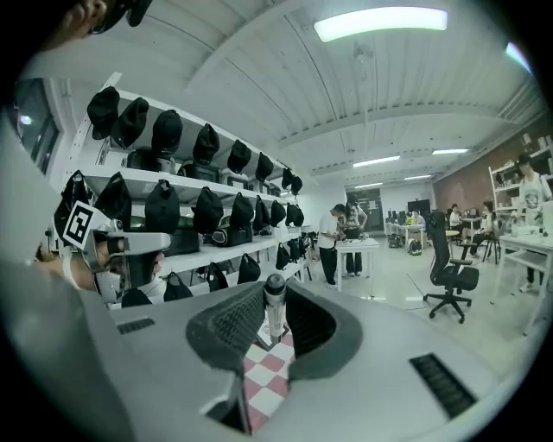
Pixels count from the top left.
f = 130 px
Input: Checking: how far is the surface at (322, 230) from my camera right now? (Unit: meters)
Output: 2.098 meters
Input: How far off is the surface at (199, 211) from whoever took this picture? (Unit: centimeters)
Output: 58.9 centimeters
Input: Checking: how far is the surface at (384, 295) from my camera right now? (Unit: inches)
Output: 53.9 inches
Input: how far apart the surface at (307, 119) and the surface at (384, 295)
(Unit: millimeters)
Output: 3027 millimeters
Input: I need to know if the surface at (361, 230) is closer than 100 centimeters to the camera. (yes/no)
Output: No
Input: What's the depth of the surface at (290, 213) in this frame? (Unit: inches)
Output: 54.4 inches
